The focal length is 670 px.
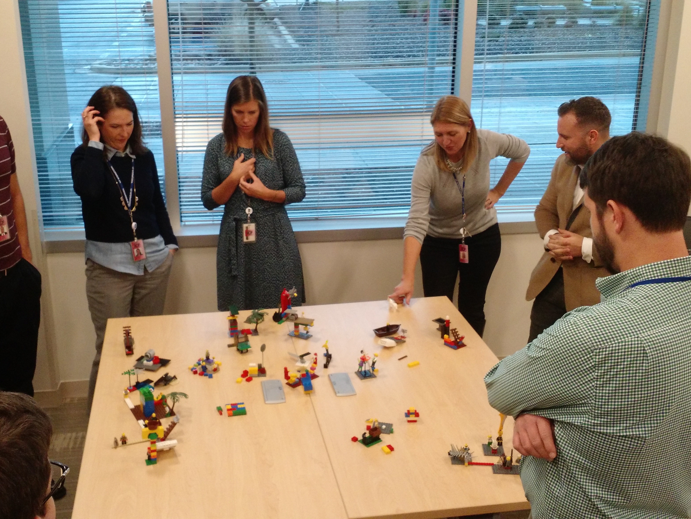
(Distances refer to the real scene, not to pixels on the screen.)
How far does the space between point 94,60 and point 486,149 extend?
218 cm

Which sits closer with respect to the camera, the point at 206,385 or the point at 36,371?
the point at 206,385

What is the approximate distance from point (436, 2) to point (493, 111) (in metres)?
0.73

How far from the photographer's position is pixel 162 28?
3586mm

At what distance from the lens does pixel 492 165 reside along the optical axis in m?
4.16

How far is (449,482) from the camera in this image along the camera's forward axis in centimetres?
185

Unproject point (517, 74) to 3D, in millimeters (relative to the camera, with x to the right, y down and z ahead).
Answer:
(1029, -1114, 4093)

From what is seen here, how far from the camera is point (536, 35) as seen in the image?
4.04 meters

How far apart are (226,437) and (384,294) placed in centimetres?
226

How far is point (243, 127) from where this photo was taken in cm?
333

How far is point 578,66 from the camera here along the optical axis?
163 inches

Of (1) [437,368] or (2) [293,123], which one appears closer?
(1) [437,368]

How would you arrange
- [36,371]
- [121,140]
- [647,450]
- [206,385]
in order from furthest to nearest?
[36,371] → [121,140] → [206,385] → [647,450]

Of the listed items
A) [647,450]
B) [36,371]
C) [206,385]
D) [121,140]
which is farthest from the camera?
[36,371]

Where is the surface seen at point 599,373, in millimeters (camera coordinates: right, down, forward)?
(483, 218, 1306)

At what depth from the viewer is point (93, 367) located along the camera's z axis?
10.5ft

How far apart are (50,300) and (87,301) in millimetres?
202

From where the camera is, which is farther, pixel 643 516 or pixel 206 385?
pixel 206 385

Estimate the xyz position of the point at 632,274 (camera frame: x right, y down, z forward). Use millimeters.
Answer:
(563, 30, 1351)

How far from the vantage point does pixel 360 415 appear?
7.12 ft

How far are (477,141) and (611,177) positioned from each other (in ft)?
6.76

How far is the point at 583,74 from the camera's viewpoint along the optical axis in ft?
13.6

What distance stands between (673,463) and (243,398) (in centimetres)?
134
